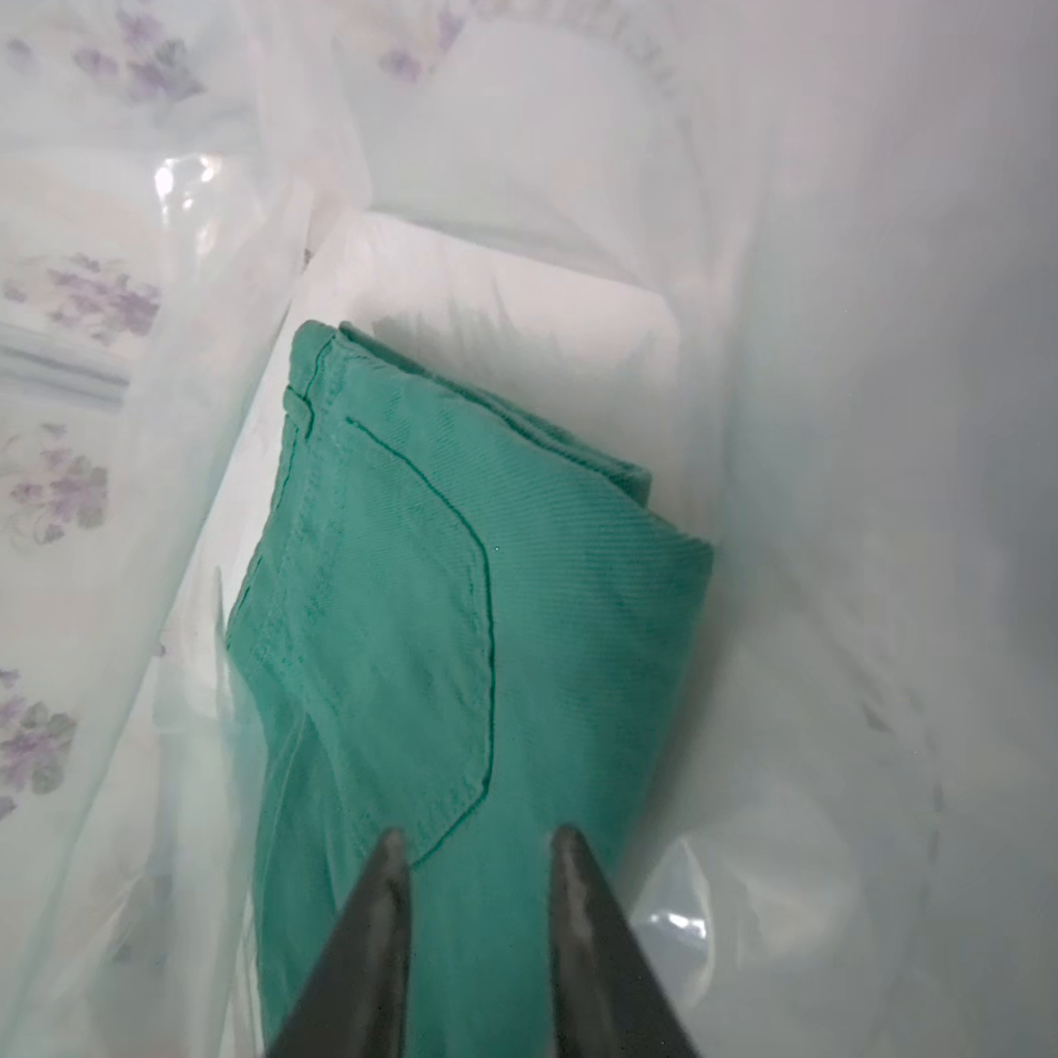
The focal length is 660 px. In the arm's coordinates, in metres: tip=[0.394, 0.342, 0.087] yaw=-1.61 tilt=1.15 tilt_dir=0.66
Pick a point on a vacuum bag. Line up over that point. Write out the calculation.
Vacuum bag: pixel (790, 769)
Spot straight below the gripper: (775, 821)
Offset right in the picture ~ 0.005 m
Offset up in the picture ~ 0.010 m
Picture right, in the arm's axes = (cos(yaw), sin(yaw)) = (cos(-1.61), sin(-1.61)) = (-0.039, -0.999)
Picture up, in the arm's axes = (-sin(yaw), cos(yaw)) = (0.999, -0.039)
Move = offset right * picture right + offset up * picture up = 0.005 * (-0.039, -0.999) + 0.010 * (0.999, -0.039) = (0.010, -0.005) m
Target = tip + move = (0.394, 0.342) + (0.010, -0.005) = (0.404, 0.337) m
Distance to move = sqrt(0.010**2 + (-0.005)**2) = 0.011 m
Already lined up (within 0.02 m)? 0.011 < 0.02, so yes
